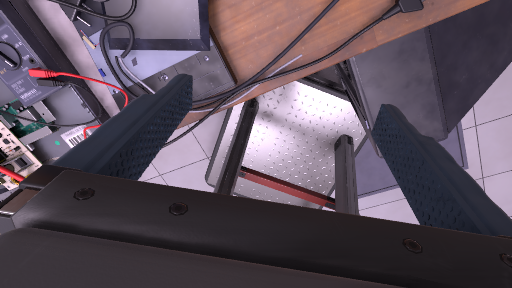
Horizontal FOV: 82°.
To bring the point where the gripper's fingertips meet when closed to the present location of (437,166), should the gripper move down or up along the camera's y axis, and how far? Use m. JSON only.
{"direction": "down", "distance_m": 0.037}

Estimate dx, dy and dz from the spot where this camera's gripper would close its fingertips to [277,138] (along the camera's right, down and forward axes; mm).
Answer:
(64, 6, 941)

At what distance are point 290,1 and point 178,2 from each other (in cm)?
14.1

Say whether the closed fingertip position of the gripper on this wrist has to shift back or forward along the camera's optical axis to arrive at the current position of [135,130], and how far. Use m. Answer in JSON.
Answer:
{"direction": "back", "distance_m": 0.079}

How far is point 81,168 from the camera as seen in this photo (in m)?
0.098

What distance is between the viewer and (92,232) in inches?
2.56

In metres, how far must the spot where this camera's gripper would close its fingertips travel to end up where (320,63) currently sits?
0.237

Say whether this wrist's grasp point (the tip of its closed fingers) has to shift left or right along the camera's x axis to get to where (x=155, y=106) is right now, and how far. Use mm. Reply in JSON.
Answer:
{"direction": "left", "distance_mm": 71}

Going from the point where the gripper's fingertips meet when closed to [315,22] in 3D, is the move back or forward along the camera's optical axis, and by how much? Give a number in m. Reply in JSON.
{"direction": "forward", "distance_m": 0.178}

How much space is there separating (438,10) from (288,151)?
0.832 m

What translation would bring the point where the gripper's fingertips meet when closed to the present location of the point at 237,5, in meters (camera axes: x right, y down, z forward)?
(-0.044, -0.156, 0.182)

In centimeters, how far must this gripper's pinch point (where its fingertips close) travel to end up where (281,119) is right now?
90.6

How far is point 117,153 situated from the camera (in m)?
0.112

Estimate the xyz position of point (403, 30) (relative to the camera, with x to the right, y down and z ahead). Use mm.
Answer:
(193, -148, 384)

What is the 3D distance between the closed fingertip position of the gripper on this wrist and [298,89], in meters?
0.864

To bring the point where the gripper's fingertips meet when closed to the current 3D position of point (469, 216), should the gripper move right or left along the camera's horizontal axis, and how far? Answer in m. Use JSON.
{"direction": "right", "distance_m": 0.056}

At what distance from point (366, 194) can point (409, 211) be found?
25.0 cm

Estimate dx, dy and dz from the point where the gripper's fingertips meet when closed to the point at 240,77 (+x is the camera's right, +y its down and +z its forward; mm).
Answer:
(-42, -71, 230)

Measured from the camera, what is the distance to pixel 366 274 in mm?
64

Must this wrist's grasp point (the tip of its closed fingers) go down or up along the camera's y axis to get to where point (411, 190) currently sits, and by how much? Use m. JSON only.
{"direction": "down", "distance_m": 0.050}
